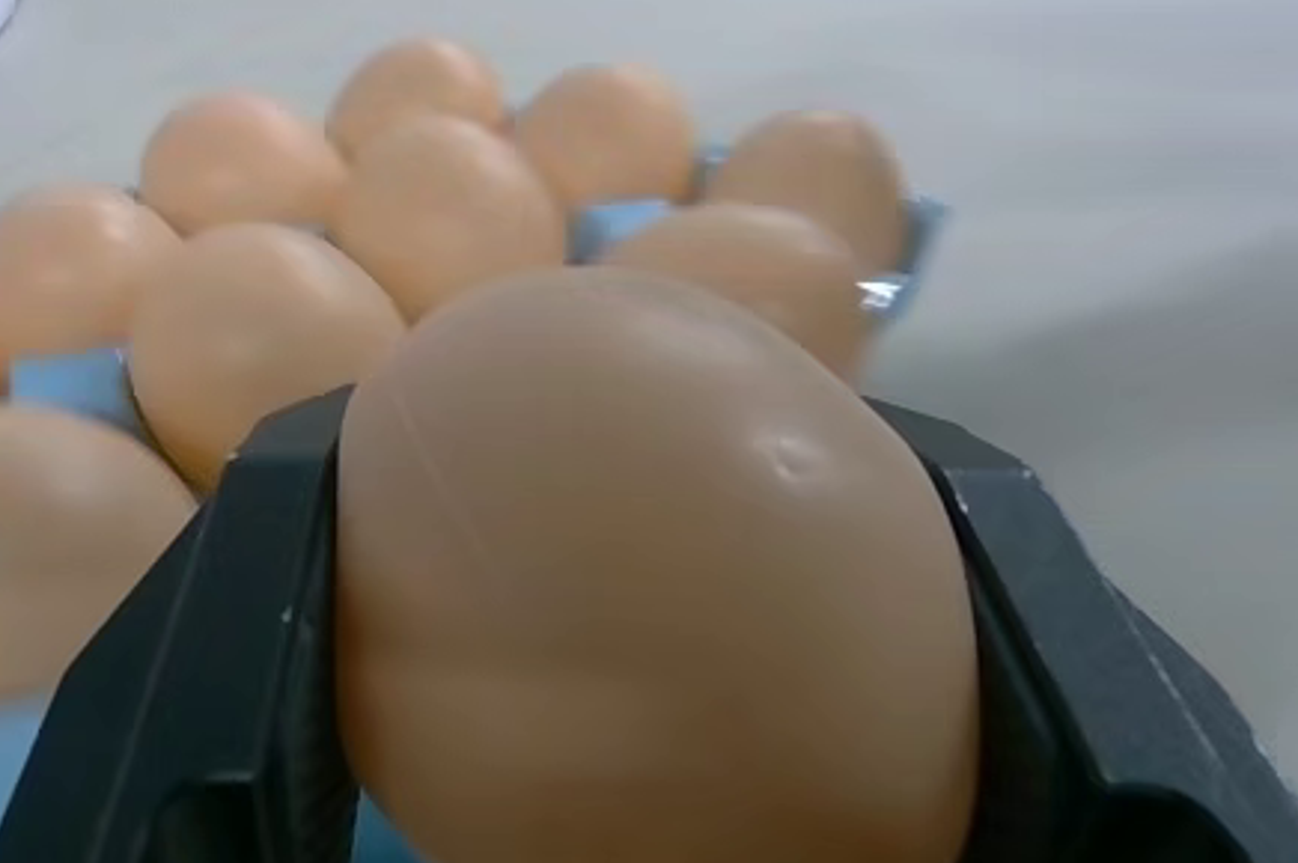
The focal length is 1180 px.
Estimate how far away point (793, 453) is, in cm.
6.9
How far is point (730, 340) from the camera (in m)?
0.07
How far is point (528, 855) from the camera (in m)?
0.07
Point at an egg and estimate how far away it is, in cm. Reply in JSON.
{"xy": [656, 659], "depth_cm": 6.4}
